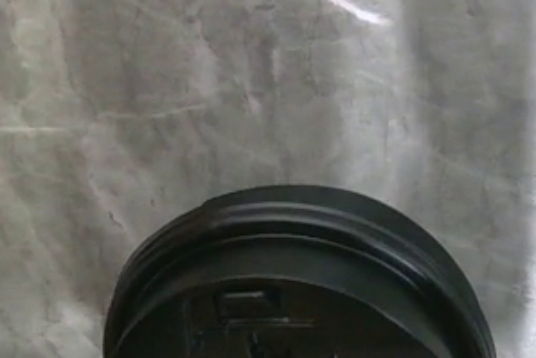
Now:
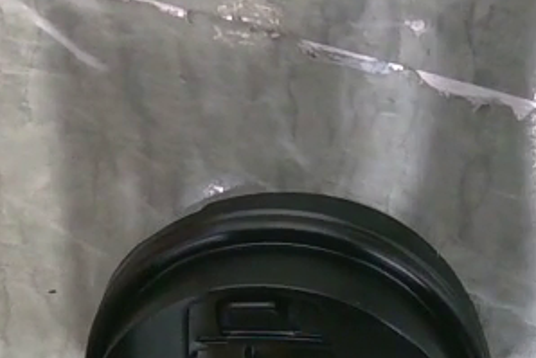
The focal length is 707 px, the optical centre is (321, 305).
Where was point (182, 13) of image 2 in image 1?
out of view
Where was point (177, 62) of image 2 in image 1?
out of view
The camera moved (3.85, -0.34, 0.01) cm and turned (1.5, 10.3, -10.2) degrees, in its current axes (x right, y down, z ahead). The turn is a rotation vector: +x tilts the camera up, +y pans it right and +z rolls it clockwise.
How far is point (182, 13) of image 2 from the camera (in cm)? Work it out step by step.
Same point in image 1: out of view, so can't triangulate
Depth by eye: about 12.8 cm
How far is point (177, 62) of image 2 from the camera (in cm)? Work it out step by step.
Same point in image 1: out of view, so can't triangulate
Depth by eye: about 13.2 cm
